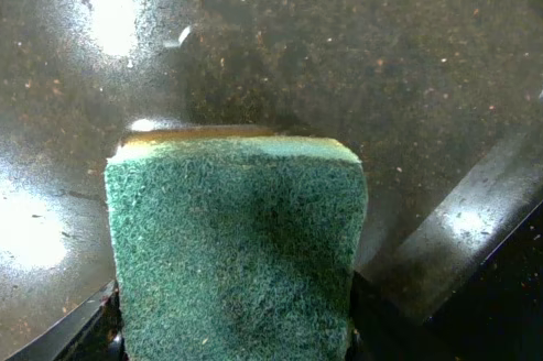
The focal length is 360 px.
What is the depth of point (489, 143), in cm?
10.8
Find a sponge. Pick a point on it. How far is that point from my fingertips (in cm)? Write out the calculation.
Where the fingertips would meet: at (237, 290), depth ≈ 9.5 cm
Sponge: at (235, 239), depth ≈ 7.6 cm
Ahead = object depth - fingertip depth = 7.6 - 9.5 = -1.9 cm
Right of the fingertips ≈ 0.0 cm
Down from the fingertips ≈ -1.8 cm
Distance = √(ahead² + right² + down²) = √((-1.9)² + 0.0² + (-1.8)²) = 2.6 cm
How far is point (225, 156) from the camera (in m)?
0.073
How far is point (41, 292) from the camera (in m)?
0.107
